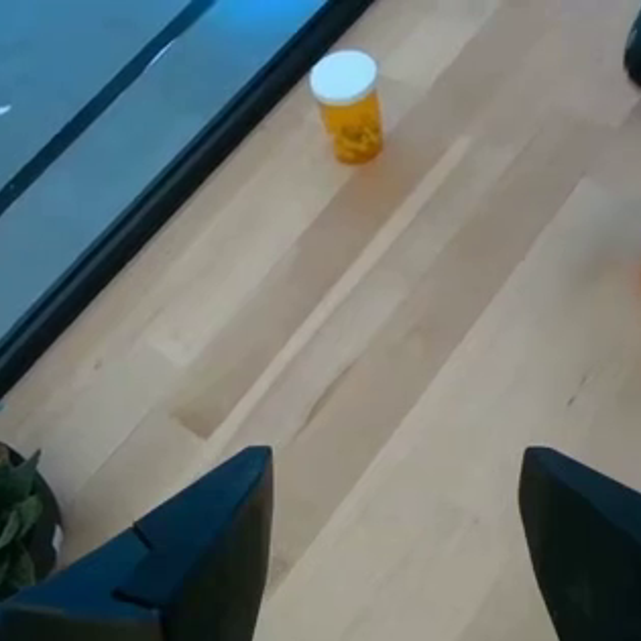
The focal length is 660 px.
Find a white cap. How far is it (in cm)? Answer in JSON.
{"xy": [344, 72], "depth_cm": 44.1}
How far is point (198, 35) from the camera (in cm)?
199.6
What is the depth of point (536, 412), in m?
0.387
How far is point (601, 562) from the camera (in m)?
0.081
